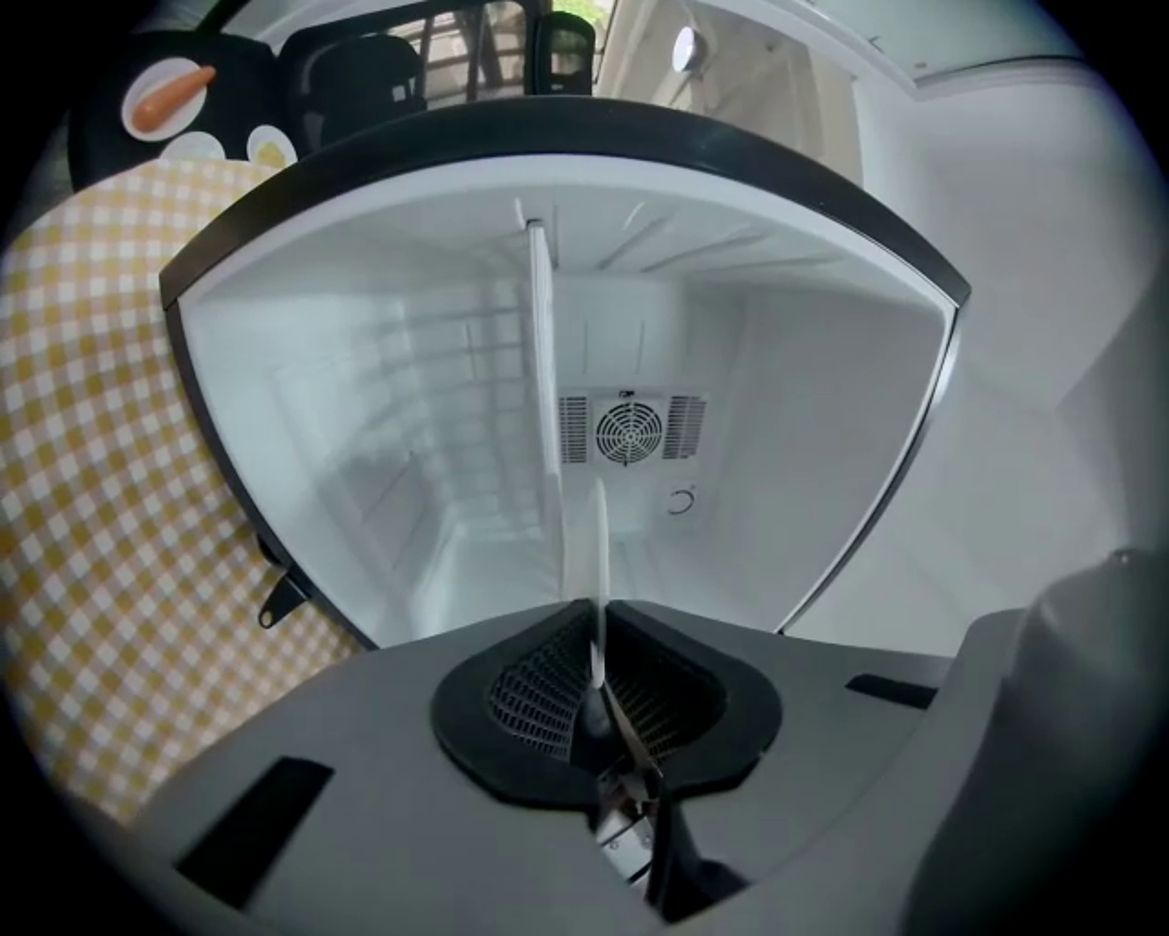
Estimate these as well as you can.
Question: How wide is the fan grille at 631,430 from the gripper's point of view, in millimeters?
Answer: About 81 mm.

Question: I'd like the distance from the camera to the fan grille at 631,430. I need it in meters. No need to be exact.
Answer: About 0.32 m.

